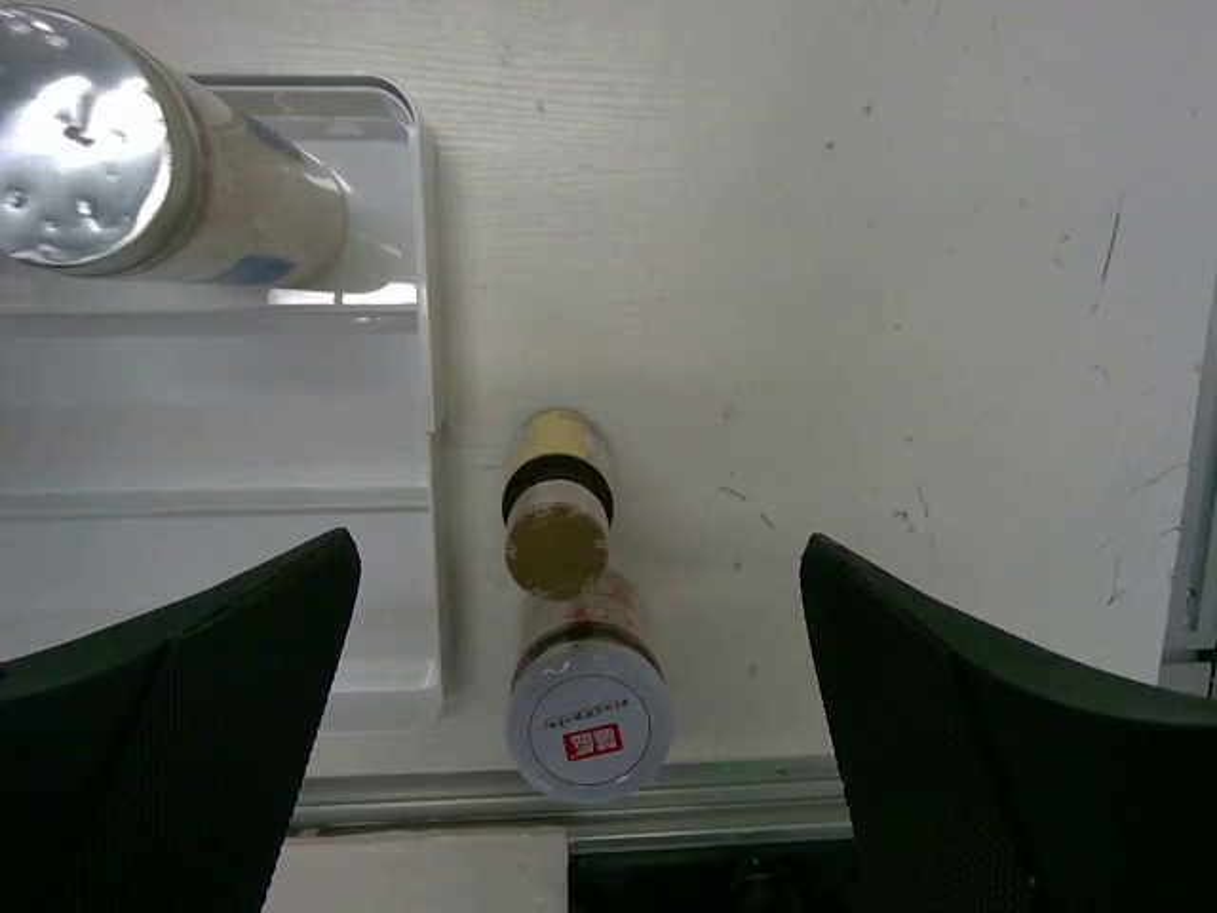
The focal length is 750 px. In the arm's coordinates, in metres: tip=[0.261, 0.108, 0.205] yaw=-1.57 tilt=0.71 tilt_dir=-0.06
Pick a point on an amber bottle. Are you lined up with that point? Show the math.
Amber bottle: pixel (561, 447)
Spot straight below the gripper: (576, 492)
Offset right in the picture ≈ -0.005 m
Offset up in the picture ≈ 0.004 m
Picture right, in the arm's axes = (cos(yaw), sin(yaw)) = (cos(-1.57), sin(-1.57)) = (0.001, -1.000)
Picture up, in the arm's axes = (-sin(yaw), cos(yaw)) = (1.000, 0.001)
Move = offset right × picture right + offset up × picture up = -0.005 × (0.001, -1.000) + 0.004 × (1.000, 0.001) = (0.004, 0.005) m
Target = tip + move = (0.261, 0.108) + (0.004, 0.005) = (0.265, 0.113) m
Distance to move = √(0.004² + 0.005²) = 0.006 m
Lined up (within 0.02 m)? 0.006 < 0.02, so yes
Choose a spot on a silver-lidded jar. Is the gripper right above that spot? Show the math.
Silver-lidded jar: pixel (590, 712)
Spot straight below the gripper: (576, 492)
Offset right in the picture ≈ 0.005 m
Offset up in the picture ≈ -0.092 m
Picture right, in the arm's axes = (cos(yaw), sin(yaw)) = (cos(-1.57), sin(-1.57)) = (0.001, -1.000)
Picture up, in the arm's axes = (-sin(yaw), cos(yaw)) = (1.000, 0.001)
Move = offset right × picture right + offset up × picture up = 0.005 × (0.001, -1.000) + (-0.092) × (1.000, 0.001) = (-0.092, -0.005) m
Target = tip + move = (0.261, 0.108) + (-0.092, -0.005) = (0.169, 0.103) m
Distance to move = √((-0.092)² + (-0.005)²) = 0.092 m
Lined up (within 0.02 m)? 0.092 ≥ 0.02, so no
